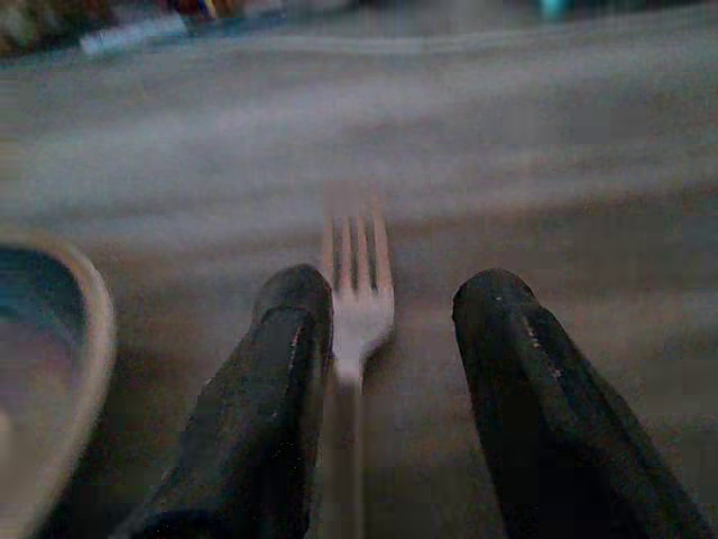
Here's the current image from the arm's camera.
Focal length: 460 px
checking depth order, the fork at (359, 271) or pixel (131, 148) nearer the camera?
the fork at (359, 271)

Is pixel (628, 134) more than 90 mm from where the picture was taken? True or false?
True.

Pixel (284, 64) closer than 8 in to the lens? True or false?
False.

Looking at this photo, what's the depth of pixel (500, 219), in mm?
Roughly 159 mm.

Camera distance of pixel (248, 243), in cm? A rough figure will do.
Around 17 cm.

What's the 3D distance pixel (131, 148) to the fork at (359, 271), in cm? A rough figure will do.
Straight line: 17 cm.

